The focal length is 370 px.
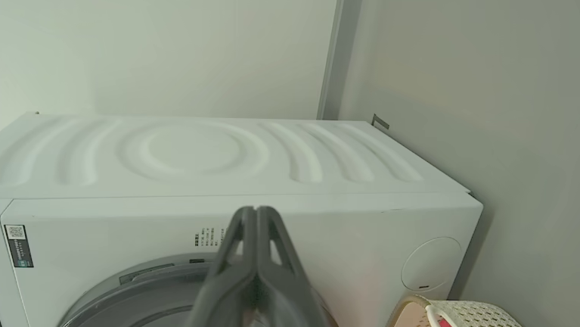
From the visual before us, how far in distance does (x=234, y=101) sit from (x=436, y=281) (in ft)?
2.328

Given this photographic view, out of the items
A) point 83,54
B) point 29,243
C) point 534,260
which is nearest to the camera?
point 29,243

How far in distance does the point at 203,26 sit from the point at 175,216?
0.656m

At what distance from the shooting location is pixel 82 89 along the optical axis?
3.105 ft

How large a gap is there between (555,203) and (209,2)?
83.6 centimetres

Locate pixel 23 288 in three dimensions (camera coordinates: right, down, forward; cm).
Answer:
(-36.3, 16.7, 44.4)

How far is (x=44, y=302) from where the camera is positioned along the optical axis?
0.458 m

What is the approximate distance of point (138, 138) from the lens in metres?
0.700

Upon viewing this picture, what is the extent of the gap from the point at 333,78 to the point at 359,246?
2.180 ft

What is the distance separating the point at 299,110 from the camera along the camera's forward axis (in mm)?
1129

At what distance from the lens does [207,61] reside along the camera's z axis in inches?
39.85

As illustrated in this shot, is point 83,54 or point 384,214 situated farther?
point 83,54

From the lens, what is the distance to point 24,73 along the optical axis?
891mm

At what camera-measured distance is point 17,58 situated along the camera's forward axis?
87.6 cm

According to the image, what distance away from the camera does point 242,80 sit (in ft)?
3.461

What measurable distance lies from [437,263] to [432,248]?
0.032 meters

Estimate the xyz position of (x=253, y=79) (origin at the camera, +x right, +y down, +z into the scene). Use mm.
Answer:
(-106, -230, 1061)

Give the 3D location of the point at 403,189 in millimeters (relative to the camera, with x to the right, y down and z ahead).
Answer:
(173, 43, 605)

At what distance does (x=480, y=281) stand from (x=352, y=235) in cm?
26.0

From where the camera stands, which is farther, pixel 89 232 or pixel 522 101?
pixel 522 101

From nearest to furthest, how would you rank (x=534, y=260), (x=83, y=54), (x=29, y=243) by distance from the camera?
(x=29, y=243) → (x=534, y=260) → (x=83, y=54)

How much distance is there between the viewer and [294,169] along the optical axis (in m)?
0.648

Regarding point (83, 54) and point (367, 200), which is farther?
point (83, 54)
